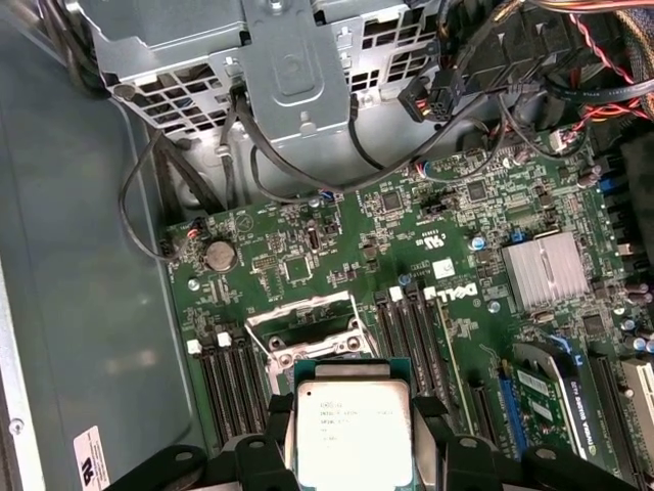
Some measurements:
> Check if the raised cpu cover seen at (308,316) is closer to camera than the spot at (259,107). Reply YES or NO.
NO
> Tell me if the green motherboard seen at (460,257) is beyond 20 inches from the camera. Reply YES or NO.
NO
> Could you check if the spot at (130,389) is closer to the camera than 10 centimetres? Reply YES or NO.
NO
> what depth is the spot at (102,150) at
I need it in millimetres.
242
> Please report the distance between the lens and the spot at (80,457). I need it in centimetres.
16.2
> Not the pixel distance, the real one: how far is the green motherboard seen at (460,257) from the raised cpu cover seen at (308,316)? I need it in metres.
0.112
